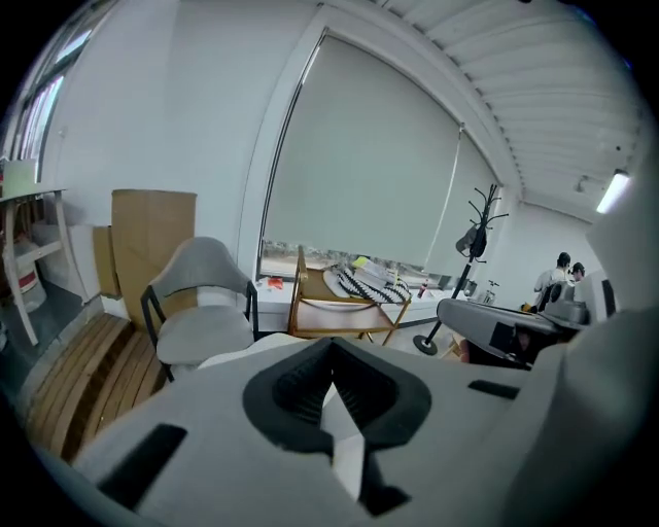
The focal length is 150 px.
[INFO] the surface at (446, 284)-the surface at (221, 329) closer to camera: surface at (221, 329)
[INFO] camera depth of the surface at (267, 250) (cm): 119
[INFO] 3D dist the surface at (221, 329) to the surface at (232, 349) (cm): 12
